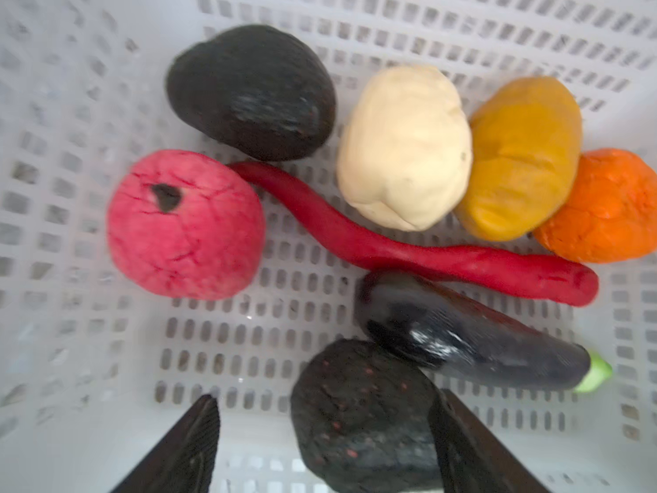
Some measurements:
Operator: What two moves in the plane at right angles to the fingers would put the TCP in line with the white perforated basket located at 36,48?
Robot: left: 91 mm, up: 97 mm
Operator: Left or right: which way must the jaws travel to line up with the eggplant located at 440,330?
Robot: right
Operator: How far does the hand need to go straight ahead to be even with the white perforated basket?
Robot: 50 mm
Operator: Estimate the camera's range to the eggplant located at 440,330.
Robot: 142 mm
